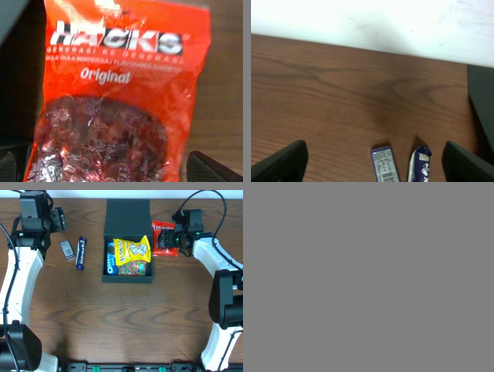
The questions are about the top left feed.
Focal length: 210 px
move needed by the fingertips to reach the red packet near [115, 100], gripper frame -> 0.4 inches to the right, 0.7 inches up, 1.4 inches forward.
